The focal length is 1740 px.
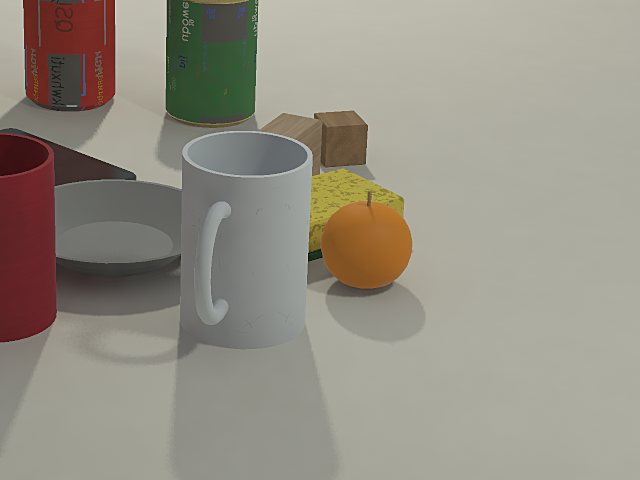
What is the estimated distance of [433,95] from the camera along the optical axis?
1514 mm

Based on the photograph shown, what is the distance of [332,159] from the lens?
4.406 feet

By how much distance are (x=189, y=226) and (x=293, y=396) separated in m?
0.12

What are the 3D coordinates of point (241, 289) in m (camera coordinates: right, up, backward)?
(-0.047, -0.030, -1.044)

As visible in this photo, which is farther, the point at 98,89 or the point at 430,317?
the point at 98,89

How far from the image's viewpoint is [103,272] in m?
1.14

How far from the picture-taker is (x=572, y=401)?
1.02m

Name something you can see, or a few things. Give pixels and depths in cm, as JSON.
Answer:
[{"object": "cube", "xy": [343, 138], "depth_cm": 133.9}, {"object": "mug", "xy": [244, 238], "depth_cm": 103.0}]

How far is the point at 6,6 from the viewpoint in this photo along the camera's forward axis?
5.583 feet

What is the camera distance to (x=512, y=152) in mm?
1393

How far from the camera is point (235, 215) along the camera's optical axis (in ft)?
3.36

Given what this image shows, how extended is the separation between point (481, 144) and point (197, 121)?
0.23 metres

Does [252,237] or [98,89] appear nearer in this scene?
[252,237]

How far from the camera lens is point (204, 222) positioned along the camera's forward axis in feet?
3.29

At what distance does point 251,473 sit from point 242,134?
0.25m

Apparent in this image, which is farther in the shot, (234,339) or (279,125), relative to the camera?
(279,125)

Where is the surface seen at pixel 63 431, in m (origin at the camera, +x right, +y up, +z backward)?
(-0.142, -0.106, -0.961)

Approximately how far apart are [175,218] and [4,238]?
20.5 cm
